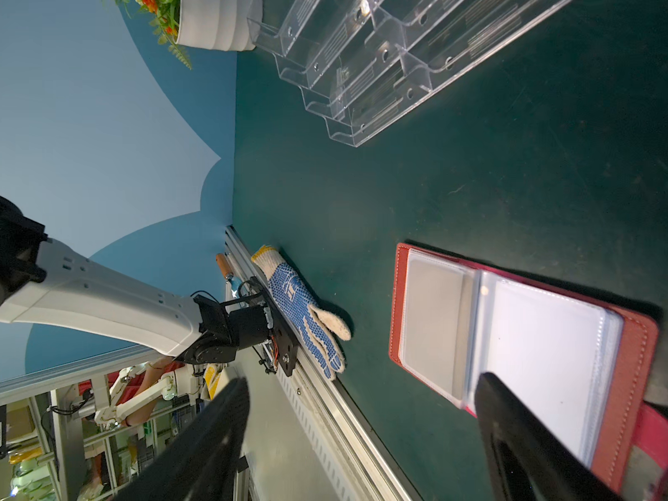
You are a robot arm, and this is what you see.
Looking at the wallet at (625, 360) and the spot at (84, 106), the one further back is the spot at (84, 106).
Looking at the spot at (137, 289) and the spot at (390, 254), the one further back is the spot at (137, 289).
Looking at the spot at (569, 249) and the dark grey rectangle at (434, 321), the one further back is the dark grey rectangle at (434, 321).
